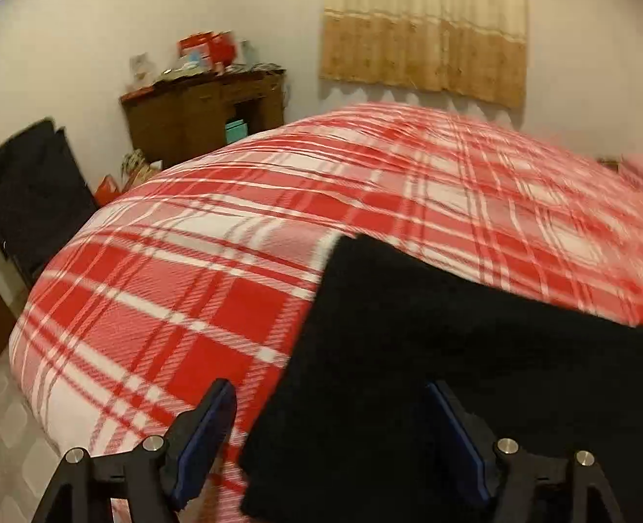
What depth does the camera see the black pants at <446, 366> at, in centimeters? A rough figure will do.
12 centimeters
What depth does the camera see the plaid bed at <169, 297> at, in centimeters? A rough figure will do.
15 centimeters
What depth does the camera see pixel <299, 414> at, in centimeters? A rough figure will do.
10 centimeters
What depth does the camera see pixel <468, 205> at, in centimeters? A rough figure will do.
29 centimeters
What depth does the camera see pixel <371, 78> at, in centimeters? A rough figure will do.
197 centimeters
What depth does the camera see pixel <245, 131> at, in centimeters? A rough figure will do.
202 centimeters
